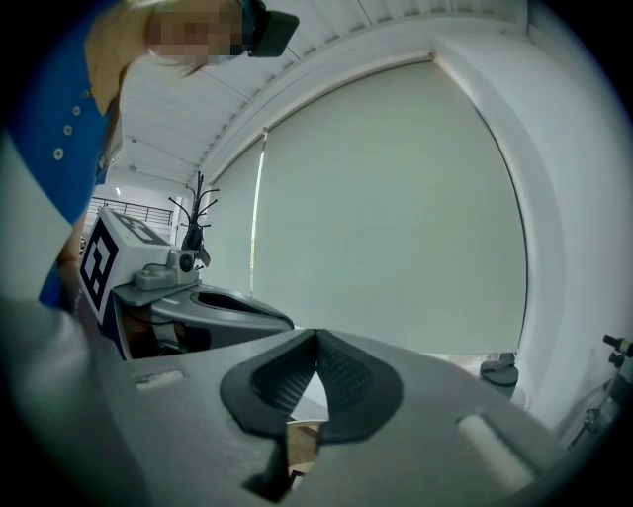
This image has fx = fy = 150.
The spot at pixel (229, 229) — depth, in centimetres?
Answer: 175.9
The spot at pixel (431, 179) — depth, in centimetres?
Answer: 61.2
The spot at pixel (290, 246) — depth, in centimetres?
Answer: 110.4
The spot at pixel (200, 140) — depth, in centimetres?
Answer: 183.4
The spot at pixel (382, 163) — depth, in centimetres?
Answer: 76.2
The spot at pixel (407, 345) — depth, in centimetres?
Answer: 60.5
